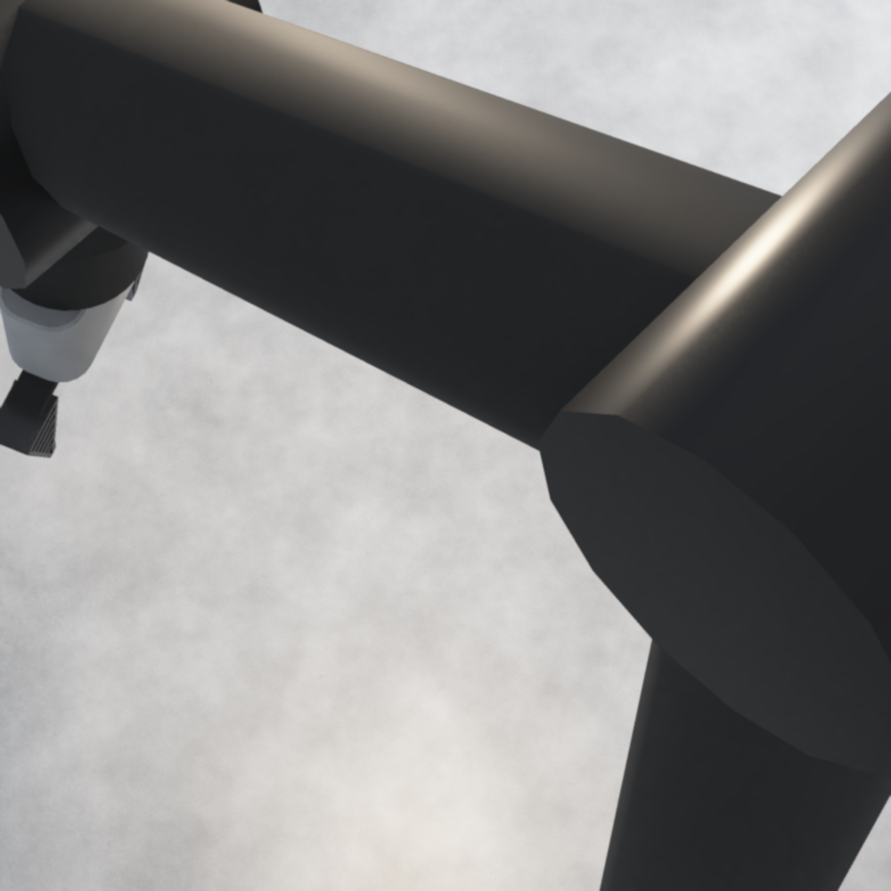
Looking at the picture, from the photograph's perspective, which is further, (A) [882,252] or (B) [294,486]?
(B) [294,486]

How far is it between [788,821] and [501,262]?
0.660ft

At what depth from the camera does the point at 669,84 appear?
1.517 m

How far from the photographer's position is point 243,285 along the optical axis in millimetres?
670

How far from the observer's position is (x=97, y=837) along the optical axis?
129.6cm

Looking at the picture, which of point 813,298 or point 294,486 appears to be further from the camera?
point 294,486

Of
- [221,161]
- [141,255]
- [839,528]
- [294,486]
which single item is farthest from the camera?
[294,486]

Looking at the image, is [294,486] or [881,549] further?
[294,486]

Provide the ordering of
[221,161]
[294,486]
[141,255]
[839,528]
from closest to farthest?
[839,528]
[221,161]
[141,255]
[294,486]

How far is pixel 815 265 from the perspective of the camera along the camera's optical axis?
496 millimetres

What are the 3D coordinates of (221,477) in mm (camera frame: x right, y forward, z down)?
(-134, 1393, 19)

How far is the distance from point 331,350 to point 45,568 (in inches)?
8.64

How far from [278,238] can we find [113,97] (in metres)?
0.094

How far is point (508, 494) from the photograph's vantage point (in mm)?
1388

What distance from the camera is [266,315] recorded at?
1441 millimetres

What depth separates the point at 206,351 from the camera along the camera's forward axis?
4.693ft

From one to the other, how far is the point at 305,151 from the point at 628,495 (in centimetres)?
17.1

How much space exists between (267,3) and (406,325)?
0.986 meters

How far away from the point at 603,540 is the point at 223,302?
92.8 centimetres

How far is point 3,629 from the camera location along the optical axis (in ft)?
4.431

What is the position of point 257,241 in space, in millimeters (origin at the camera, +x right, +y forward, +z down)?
(-52, 645, -56)

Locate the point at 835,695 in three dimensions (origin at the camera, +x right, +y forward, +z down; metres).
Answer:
(0.084, 0.504, 0.054)

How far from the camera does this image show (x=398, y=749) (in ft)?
4.324
